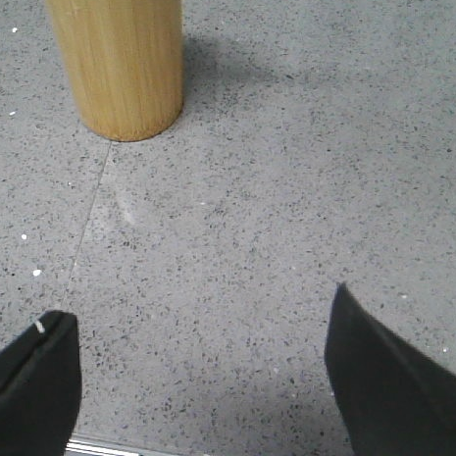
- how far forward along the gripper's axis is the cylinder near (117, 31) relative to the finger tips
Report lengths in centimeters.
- 18.5 centimeters
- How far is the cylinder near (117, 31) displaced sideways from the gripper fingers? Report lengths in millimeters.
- 45 millimeters left
